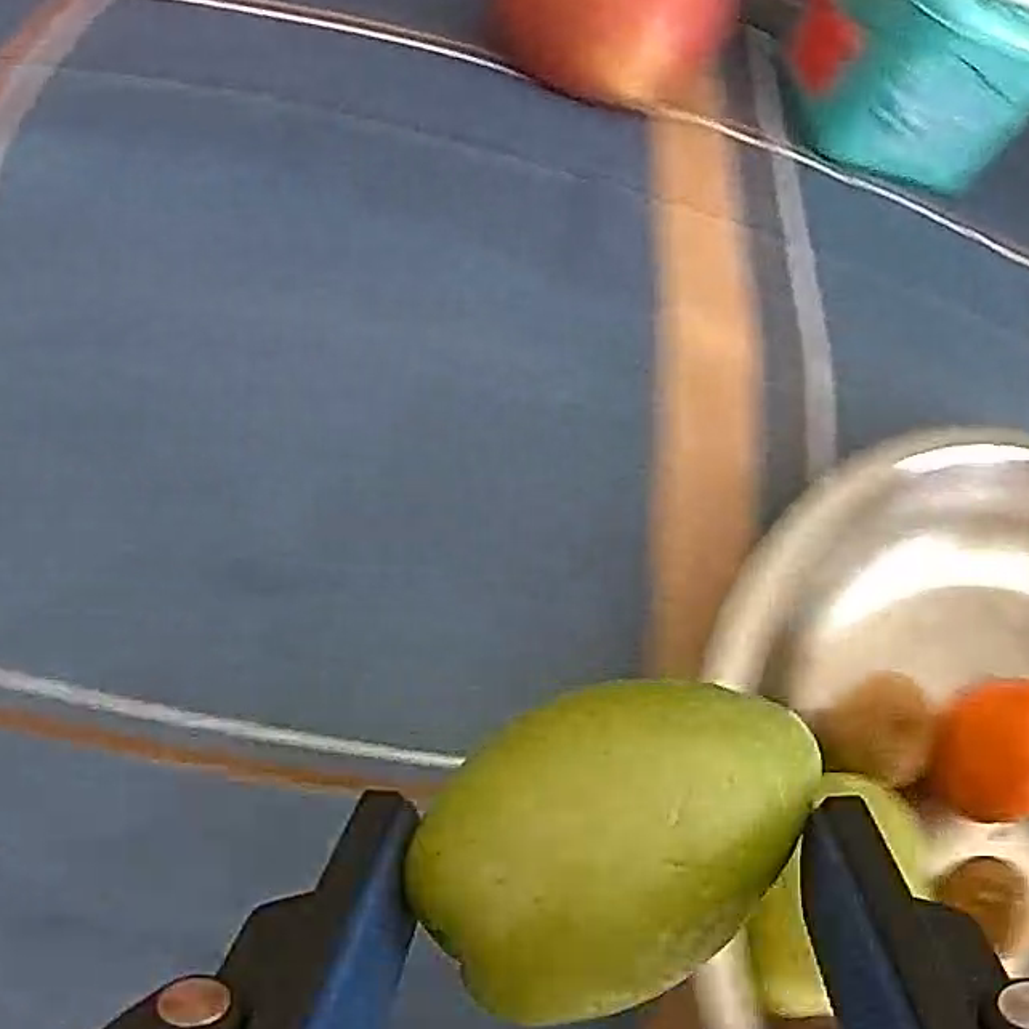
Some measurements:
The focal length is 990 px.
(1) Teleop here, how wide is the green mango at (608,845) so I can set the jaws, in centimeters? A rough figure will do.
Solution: 3cm
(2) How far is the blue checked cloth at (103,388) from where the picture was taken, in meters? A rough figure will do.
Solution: Approximately 0.20m.
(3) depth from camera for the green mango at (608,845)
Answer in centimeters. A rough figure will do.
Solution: The camera is 10cm from the green mango at (608,845).
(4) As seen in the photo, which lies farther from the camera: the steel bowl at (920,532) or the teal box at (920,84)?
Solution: The farther one is the teal box.
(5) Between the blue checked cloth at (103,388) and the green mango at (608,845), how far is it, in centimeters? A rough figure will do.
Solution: Around 17cm, point to point.
